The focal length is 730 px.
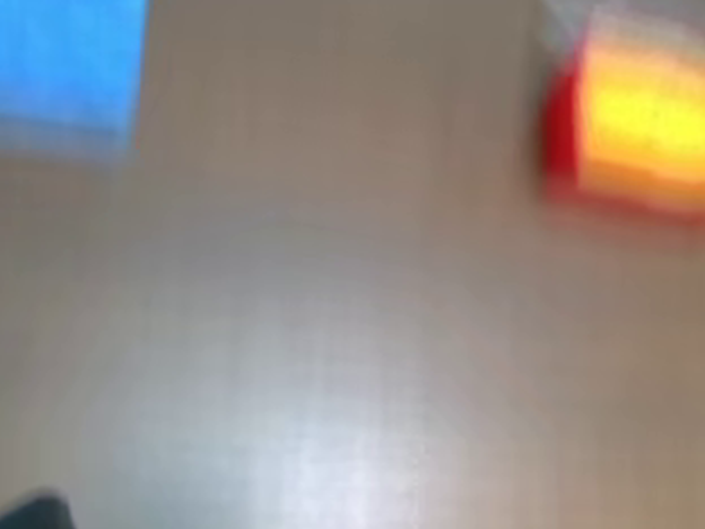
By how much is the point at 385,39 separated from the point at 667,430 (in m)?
0.30

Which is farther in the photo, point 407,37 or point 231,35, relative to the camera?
point 407,37

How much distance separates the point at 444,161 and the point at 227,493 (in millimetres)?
232

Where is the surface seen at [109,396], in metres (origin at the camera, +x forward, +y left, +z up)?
(0.371, 0.118, -0.065)

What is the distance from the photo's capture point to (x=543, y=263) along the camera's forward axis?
0.45m

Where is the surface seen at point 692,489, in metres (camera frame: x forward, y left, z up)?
(0.423, -0.205, -0.136)

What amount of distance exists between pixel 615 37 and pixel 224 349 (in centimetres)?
36.0

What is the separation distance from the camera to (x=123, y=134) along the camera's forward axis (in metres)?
0.41

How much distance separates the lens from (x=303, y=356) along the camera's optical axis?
0.40m

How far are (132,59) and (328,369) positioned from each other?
209 mm

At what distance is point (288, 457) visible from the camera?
380mm

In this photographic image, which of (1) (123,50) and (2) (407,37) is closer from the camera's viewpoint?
(1) (123,50)

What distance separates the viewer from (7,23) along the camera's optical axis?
0.42m

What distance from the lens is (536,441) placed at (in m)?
0.41

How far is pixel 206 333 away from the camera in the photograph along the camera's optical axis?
1.282 ft

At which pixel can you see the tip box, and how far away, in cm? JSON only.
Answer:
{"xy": [649, 129], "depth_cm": 42.6}

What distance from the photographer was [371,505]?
38.1 centimetres
